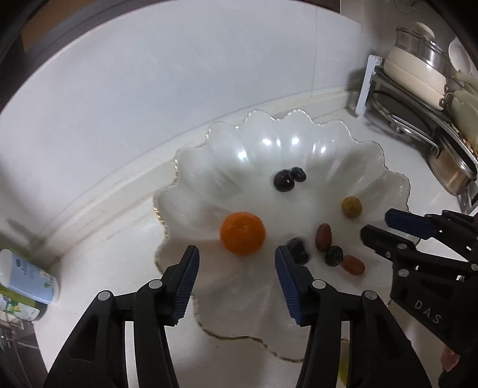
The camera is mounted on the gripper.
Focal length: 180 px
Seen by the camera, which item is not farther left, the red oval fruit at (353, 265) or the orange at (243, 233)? The red oval fruit.
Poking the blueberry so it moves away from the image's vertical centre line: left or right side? Left.
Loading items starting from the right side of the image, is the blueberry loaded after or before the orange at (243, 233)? Before.
